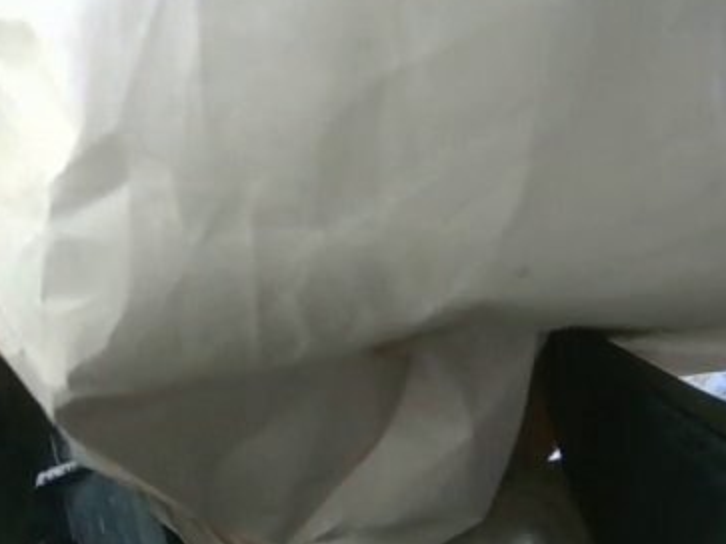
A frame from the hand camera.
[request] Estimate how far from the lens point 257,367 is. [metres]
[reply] 0.083 m
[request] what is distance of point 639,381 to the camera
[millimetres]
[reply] 115 mm
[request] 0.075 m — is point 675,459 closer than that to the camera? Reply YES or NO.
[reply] NO
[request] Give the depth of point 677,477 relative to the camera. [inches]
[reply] 4.0 in
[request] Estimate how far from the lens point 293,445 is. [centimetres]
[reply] 9.4 cm
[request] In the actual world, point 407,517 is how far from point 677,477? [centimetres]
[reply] 3.1 cm
